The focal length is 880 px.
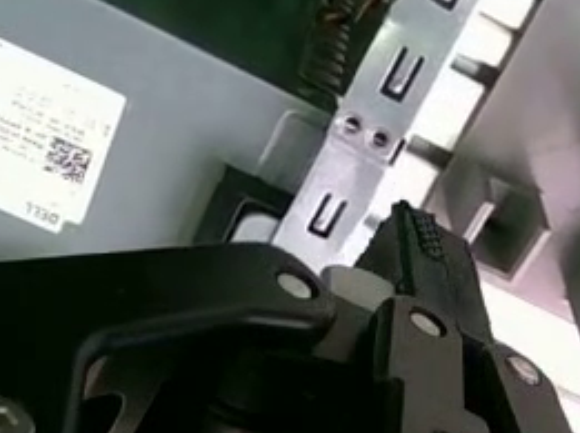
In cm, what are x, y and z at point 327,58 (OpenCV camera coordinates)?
(1.1, -4.2, 24.4)

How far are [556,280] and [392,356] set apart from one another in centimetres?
30.5

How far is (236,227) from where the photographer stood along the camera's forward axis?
0.21 m

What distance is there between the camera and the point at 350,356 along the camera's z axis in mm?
116

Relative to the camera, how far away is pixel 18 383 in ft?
0.27

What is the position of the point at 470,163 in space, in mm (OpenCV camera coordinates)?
(76, -22, 373)

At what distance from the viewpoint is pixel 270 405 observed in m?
0.11

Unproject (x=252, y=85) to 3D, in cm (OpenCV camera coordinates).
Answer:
(-0.8, -3.0, 21.0)

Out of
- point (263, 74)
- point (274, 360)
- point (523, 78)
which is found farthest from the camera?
point (523, 78)

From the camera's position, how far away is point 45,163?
22.4 cm

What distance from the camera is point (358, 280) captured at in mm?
137

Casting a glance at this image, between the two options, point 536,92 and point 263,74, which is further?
point 536,92

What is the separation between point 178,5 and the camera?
0.748 ft

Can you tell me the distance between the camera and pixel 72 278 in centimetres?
10.0

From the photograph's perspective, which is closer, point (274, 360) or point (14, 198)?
point (274, 360)

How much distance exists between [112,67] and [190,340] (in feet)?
0.40

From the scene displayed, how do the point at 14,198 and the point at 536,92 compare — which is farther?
the point at 536,92

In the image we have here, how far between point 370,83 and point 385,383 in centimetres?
10.3

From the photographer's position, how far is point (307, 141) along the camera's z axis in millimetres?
213

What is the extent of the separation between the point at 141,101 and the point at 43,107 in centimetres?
2.4

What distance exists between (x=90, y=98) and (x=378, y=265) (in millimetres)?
94

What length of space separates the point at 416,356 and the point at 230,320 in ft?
0.08

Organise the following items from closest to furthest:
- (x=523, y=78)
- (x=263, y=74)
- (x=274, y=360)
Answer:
(x=274, y=360) → (x=263, y=74) → (x=523, y=78)
